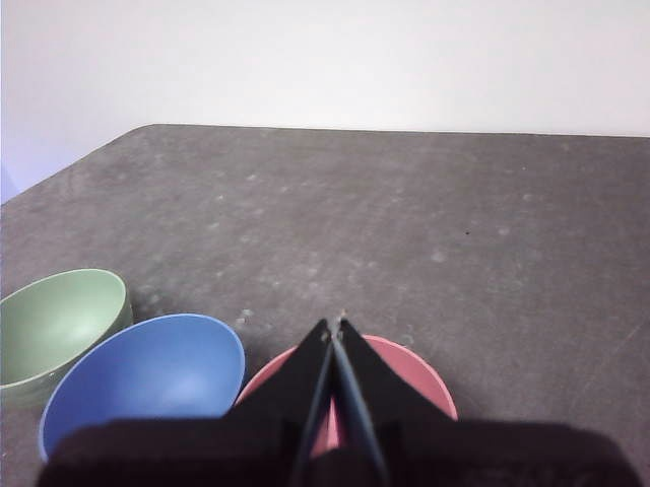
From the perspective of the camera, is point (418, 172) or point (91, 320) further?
point (418, 172)

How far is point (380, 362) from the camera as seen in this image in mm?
102

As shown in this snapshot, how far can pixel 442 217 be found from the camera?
0.583m

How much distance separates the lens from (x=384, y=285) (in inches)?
19.60

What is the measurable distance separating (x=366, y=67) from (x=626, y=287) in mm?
531

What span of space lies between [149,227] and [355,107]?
1.356 ft

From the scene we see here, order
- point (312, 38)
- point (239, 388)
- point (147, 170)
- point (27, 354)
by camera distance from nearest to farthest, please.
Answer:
1. point (239, 388)
2. point (27, 354)
3. point (312, 38)
4. point (147, 170)

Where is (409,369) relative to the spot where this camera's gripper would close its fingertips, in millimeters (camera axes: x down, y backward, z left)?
(66, -197, -55)

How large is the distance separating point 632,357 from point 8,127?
4.930 feet

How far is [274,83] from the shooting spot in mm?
868

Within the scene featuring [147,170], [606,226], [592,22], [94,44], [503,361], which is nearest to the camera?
[503,361]

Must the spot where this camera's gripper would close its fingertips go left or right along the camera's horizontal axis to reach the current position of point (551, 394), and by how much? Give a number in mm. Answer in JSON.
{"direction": "right", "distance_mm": 174}

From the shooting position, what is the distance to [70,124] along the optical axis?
1156 millimetres

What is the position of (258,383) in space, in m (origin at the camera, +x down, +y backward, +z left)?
(0.102, -0.332, 0.054)

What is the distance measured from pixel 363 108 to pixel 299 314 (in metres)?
0.477

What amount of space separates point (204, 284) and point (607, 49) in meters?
0.623

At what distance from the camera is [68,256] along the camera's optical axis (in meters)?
0.641

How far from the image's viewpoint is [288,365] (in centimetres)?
9.9

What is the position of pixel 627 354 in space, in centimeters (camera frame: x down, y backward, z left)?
(9.4, -38.4, -24.6)

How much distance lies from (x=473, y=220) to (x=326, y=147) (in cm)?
33.5

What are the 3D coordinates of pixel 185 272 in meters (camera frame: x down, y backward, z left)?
(0.038, -0.570, 0.184)

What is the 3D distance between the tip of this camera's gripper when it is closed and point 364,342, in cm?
2.3

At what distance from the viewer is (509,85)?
709 millimetres

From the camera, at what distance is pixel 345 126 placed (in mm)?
861

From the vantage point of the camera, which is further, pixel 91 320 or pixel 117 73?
pixel 117 73

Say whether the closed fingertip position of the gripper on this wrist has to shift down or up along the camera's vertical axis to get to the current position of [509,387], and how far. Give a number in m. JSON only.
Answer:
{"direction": "down", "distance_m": 0.093}

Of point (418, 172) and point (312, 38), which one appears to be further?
point (312, 38)
